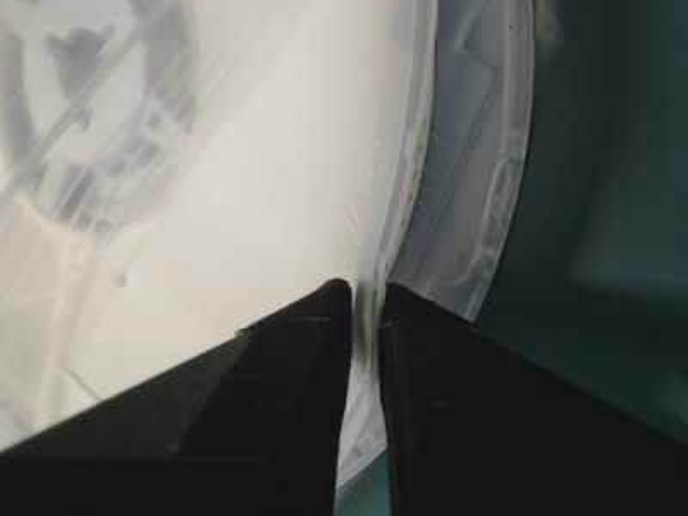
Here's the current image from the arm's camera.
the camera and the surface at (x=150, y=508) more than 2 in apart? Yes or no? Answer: Yes.
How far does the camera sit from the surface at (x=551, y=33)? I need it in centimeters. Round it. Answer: Around 16 cm.
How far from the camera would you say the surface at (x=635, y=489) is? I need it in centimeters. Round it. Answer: Around 8 cm.
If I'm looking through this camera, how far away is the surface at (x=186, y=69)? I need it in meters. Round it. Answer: Around 0.20 m.
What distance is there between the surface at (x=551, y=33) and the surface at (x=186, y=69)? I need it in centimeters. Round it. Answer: Around 7 cm.
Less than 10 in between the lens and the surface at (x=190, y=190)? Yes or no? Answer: Yes.
